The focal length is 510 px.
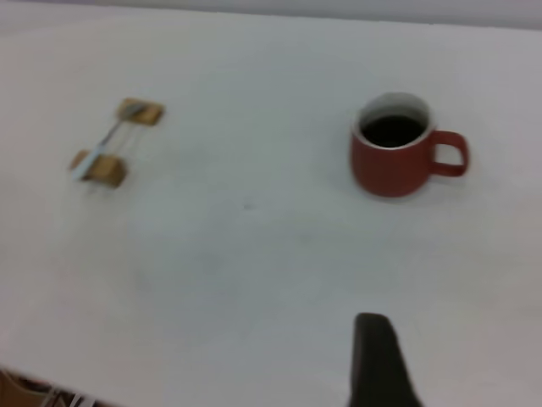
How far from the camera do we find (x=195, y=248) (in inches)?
22.11

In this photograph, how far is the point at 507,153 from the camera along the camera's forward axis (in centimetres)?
56.8

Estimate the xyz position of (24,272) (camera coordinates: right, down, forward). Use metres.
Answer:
(-0.269, 0.072, 0.577)

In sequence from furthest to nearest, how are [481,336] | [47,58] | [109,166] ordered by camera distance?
1. [47,58]
2. [109,166]
3. [481,336]

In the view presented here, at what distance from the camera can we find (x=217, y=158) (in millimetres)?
623

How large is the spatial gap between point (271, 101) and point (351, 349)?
1.089 feet

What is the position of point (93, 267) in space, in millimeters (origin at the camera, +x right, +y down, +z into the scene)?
(-190, 66, 570)

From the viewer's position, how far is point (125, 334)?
0.519 m

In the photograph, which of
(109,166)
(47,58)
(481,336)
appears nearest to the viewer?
(481,336)

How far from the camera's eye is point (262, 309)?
1.706 feet

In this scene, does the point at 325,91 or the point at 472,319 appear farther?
the point at 325,91

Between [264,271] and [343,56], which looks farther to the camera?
[343,56]

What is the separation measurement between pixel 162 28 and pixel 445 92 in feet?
1.373

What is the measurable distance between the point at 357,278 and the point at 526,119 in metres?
0.273

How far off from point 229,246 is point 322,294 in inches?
4.44

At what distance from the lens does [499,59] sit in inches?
24.91

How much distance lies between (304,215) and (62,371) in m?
0.290

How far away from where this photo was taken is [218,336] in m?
0.500

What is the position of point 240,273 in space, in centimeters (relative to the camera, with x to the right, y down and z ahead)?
(-2.8, 6.9, 54.1)

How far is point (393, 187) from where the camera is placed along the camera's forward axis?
1.722ft

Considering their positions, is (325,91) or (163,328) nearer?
(163,328)

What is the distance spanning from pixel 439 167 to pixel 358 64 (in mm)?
213

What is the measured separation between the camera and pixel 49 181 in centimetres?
64.6
